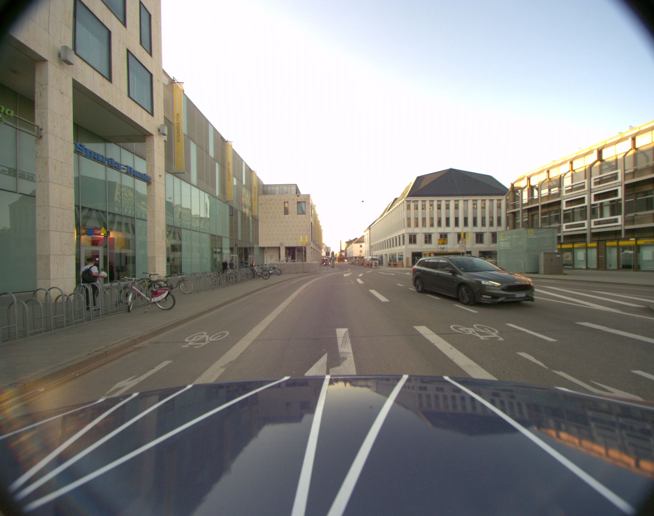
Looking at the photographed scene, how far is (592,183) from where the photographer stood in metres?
22.9

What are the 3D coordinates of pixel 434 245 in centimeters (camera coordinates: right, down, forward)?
(2010, -285, 4344)

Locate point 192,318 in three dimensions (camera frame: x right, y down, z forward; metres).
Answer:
(-3.83, 1.63, 6.48)

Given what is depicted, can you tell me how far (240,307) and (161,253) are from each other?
9.35 m

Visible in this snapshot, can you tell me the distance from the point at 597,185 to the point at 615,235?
5460 millimetres

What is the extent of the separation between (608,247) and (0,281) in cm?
4389

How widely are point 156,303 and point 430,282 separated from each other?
9.01 m

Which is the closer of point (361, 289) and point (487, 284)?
point (487, 284)

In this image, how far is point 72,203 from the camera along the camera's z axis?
934 cm

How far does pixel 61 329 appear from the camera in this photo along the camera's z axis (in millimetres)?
5295

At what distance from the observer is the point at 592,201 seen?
2291cm

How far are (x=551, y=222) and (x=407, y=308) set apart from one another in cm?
3317

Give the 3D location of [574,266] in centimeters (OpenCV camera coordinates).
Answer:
(2763, 70, 2575)

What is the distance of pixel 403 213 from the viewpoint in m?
44.7

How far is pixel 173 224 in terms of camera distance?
20134 millimetres

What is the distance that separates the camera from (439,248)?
1705 inches

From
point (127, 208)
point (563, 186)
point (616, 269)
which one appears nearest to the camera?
point (127, 208)

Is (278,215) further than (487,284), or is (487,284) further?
(278,215)

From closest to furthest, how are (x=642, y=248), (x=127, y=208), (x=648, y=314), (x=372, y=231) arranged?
(x=648, y=314) → (x=127, y=208) → (x=642, y=248) → (x=372, y=231)

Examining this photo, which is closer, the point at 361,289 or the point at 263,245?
the point at 361,289

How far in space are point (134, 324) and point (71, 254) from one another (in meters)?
6.46

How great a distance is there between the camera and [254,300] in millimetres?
9778

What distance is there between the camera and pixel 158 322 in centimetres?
616
